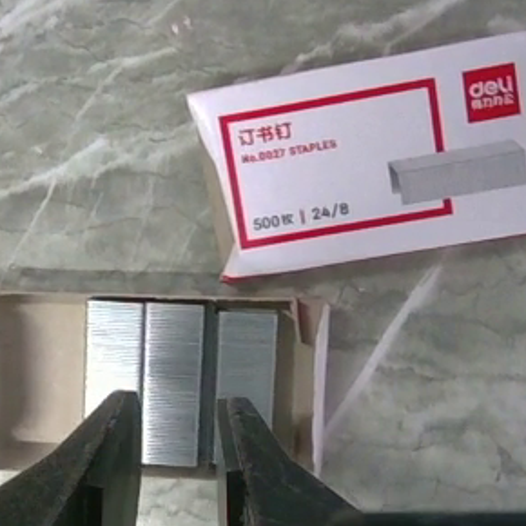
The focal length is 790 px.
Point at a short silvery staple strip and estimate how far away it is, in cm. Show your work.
Position in the image: (468, 169)
Opposite edges: (393, 185), (525, 160)
Size in the image = √((525 - 393)² + (185 - 160)²) = 134 px
Actual size ≈ 2.6 cm
Distance from the camera = focal length · actual size / size in the image = 790 · 2.6 / 134 = 15.3 cm
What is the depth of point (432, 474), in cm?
17.5
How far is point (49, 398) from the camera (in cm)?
18.0
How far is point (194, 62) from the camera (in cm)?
16.6
